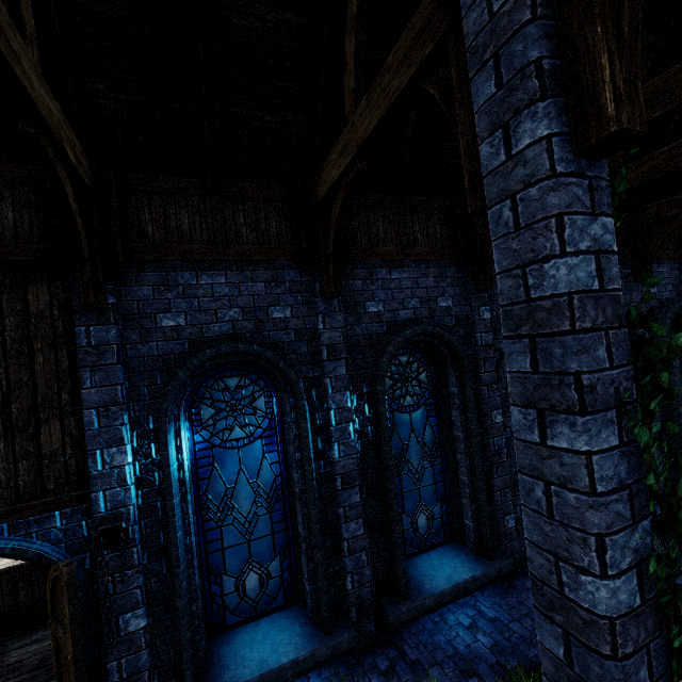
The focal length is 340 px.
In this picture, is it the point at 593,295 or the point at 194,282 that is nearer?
the point at 593,295

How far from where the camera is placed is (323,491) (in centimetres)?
507

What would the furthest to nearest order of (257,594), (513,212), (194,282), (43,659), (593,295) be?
(43,659) → (257,594) → (194,282) → (513,212) → (593,295)

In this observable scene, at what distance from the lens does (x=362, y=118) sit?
3.50 m

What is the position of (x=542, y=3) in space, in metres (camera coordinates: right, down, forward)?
(1.01, -1.70, 1.71)

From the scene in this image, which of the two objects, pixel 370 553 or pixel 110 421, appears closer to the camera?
pixel 110 421

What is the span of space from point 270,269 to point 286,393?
1.82 metres

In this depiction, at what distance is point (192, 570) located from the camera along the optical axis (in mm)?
4297

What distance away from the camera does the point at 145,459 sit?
423 centimetres

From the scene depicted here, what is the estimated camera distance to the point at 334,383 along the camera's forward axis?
516 cm

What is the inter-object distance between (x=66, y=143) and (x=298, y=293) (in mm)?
2961

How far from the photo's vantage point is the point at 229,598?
15.9ft

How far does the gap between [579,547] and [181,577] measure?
427 cm

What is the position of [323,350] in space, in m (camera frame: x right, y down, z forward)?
(-0.26, 0.14, 5.13)

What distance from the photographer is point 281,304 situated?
5004 mm

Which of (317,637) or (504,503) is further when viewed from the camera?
(504,503)

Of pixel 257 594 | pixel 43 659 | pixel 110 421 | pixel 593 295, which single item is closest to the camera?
pixel 593 295

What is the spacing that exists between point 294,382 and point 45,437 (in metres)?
2.93

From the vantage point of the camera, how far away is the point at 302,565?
5.17m

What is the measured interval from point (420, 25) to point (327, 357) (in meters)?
3.77

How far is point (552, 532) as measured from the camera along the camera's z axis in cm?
185

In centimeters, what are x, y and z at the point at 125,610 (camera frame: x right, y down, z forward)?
(-253, 316, 400)

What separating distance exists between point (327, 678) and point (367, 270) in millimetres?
5923
